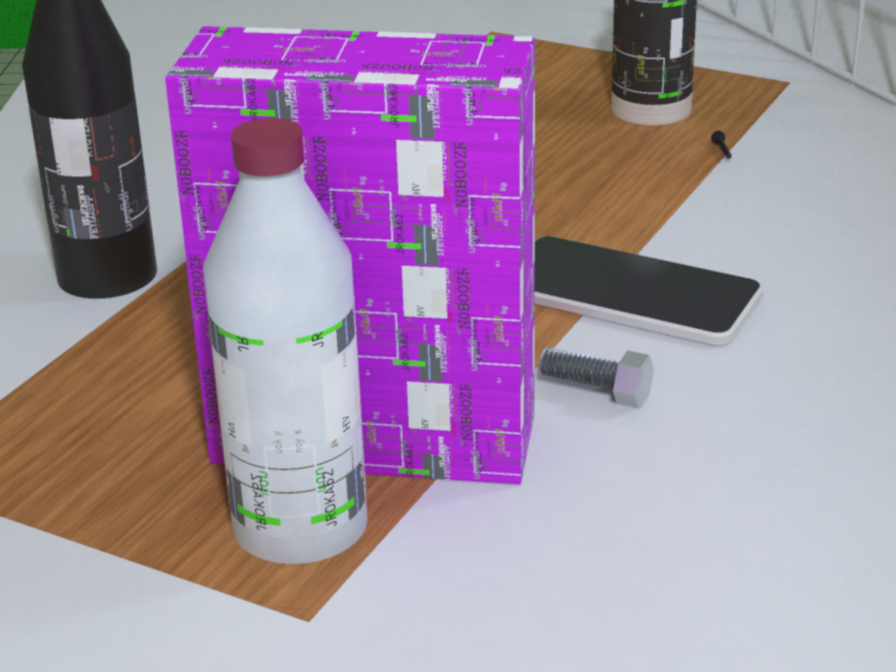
Report the depth value at the bolt at (720, 140). I need it in mm. Answer in JSON.
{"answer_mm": 1175}
What's the z-distance of the box at (403, 217) from the camera, in mm? Answer in JSON.
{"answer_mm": 788}
How far away from the viewer does the phone at (642, 291) sit, in mm? Answer in JSON.
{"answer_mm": 1000}
How far away from the viewer does the surface at (181, 287) sit, in mm? Answer in JSON.
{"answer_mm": 1034}
How far does the surface at (17, 37) lie from the point of view of this shot, in mm? Answer in JSON.
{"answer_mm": 3870}
Estimate the distance from the camera to the surface at (13, 169). I need it in mm. Answer in JSON.
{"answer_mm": 1180}
